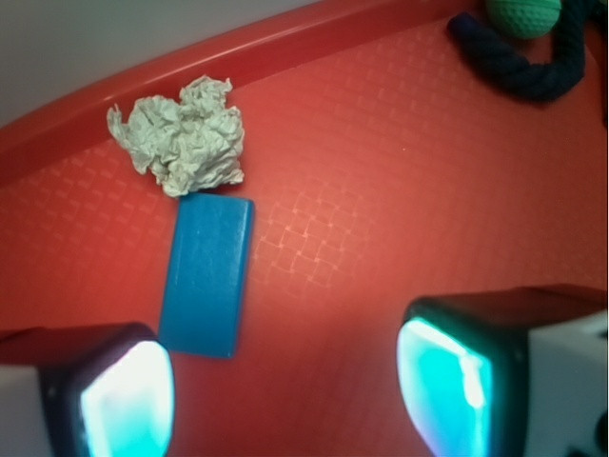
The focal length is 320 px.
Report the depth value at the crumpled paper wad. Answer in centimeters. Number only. 11.5
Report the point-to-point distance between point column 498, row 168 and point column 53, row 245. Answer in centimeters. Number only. 20.5
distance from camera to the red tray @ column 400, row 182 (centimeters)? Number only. 14.0
